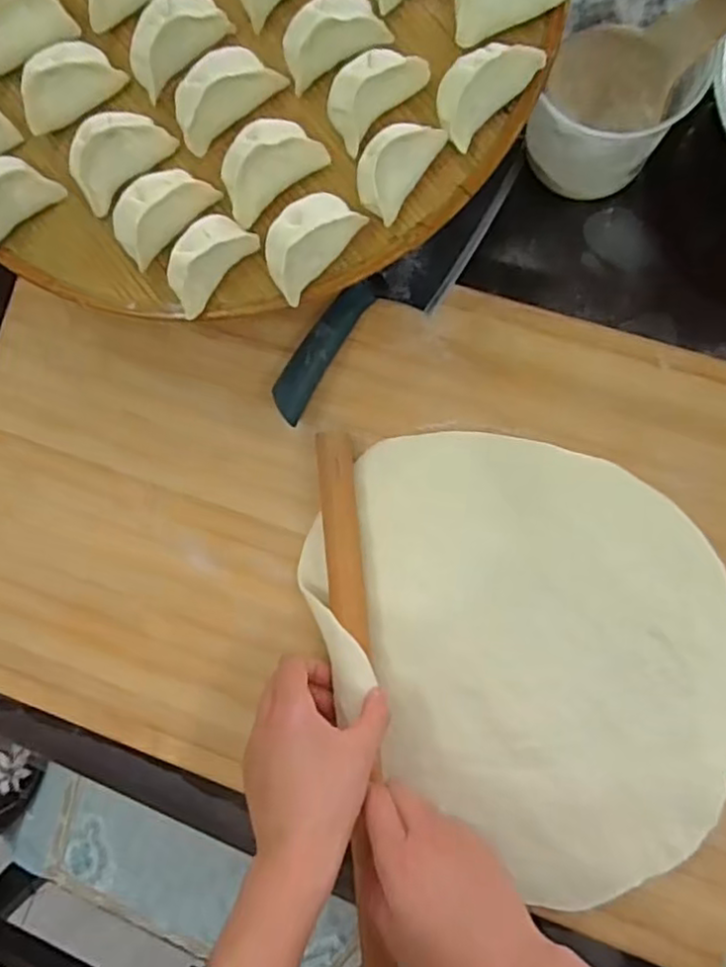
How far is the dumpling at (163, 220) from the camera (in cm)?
41.2
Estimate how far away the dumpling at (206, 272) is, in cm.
40.7
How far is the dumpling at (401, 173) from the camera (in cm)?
39.9
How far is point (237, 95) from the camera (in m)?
0.40
